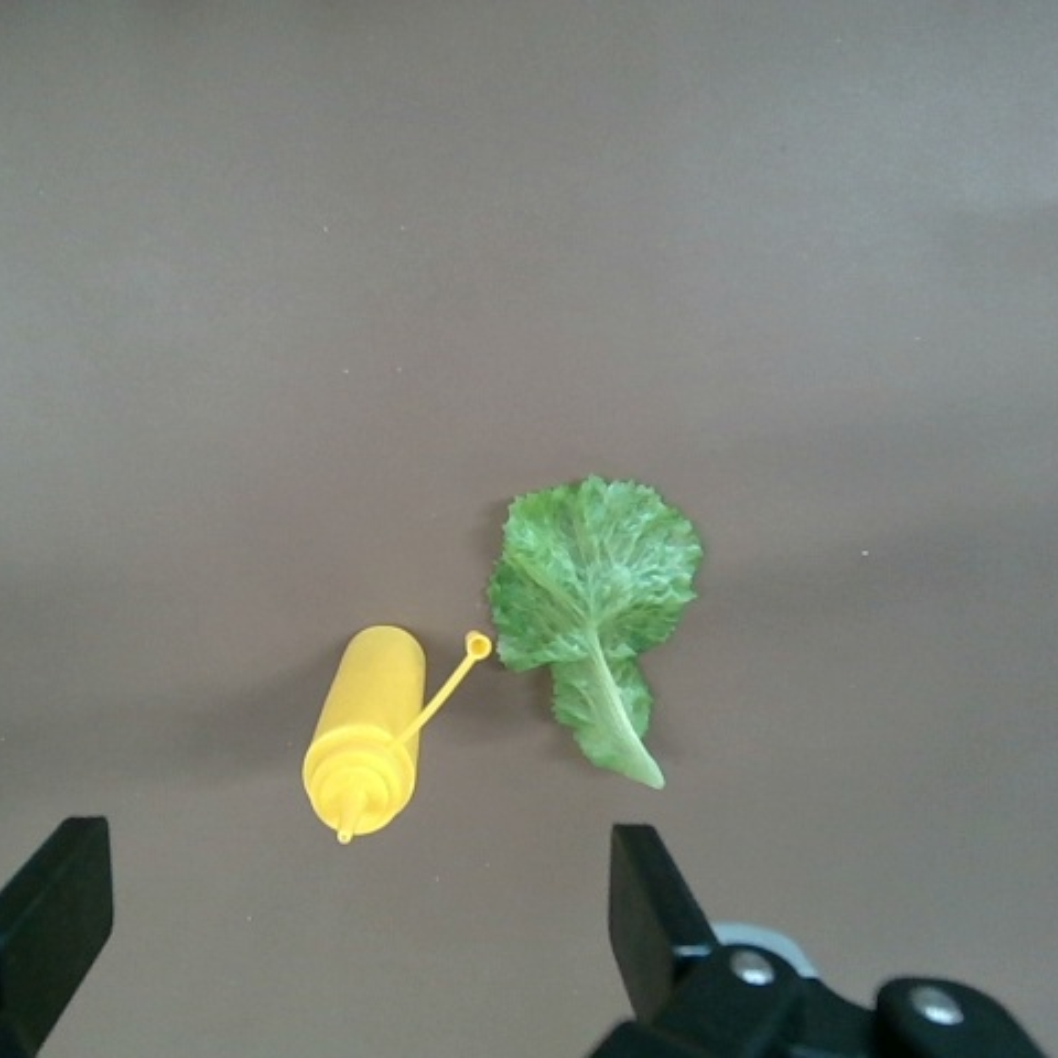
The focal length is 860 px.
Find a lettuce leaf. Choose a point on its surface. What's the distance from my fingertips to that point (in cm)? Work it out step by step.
Where the fingertips would meet: pixel (368, 843), depth ≈ 16.4 cm
Lettuce leaf: pixel (591, 574), depth ≈ 45.9 cm
Forward = object depth − fingertip depth = 45.9 − 16.4 = 29.5 cm
Right of the fingertips ≈ 10.1 cm
Down from the fingertips ≈ -3.7 cm
Straight-line distance = √(forward² + right² + down²) = √(29.5² + 10.1² + (-3.7)²) = 31.4 cm
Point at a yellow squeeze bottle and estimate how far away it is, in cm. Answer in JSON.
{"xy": [362, 759], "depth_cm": 34.5}
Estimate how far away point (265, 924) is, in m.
0.53
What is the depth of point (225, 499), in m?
0.48
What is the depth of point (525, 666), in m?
0.47
